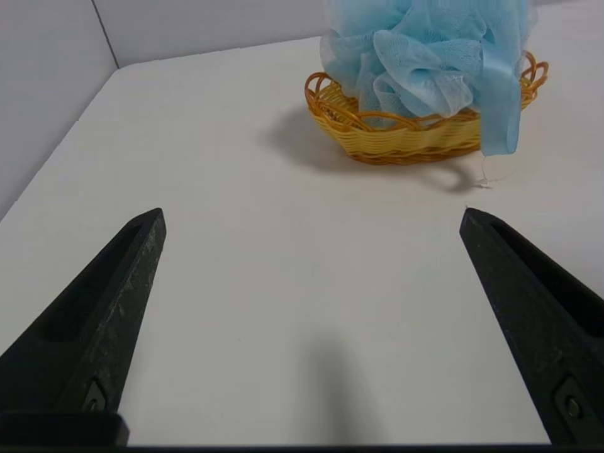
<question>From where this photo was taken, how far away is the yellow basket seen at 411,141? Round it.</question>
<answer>roughly 0.30 m</answer>
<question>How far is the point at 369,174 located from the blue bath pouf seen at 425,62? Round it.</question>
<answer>roughly 0.10 m</answer>
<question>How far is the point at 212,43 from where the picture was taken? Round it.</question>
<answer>roughly 0.60 m</answer>
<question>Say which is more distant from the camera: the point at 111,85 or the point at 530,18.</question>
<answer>the point at 111,85</answer>
